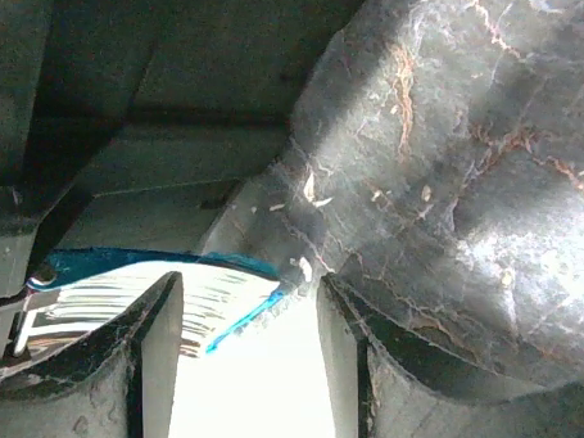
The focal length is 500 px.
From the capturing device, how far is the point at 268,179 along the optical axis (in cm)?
17.4

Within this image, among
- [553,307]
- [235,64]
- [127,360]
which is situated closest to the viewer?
[127,360]

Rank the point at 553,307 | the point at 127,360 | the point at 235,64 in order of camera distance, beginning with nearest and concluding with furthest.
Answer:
1. the point at 127,360
2. the point at 553,307
3. the point at 235,64

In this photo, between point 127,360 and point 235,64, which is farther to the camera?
point 235,64

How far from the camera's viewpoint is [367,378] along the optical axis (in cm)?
9.1

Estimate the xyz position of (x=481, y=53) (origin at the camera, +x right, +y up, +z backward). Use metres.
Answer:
(0.041, 0.036, -0.113)

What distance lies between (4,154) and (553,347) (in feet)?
0.37

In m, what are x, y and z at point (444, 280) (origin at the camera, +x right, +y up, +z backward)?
(0.037, -0.015, -0.125)

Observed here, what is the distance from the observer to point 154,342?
107mm

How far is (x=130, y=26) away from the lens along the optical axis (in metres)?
0.09

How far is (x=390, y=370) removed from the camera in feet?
0.26

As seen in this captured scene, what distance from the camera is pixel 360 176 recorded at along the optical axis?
142mm

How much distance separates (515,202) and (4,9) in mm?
100

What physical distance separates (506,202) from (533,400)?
75 millimetres

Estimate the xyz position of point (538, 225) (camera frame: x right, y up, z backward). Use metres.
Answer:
(0.051, -0.001, -0.107)

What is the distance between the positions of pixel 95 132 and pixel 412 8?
3.19 inches

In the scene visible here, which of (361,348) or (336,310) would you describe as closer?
(361,348)

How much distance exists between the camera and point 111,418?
0.244 ft

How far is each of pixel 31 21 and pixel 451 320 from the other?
0.11m

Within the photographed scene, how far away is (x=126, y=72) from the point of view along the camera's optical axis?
101 millimetres

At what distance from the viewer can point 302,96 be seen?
157mm

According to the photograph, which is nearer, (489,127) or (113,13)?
(113,13)
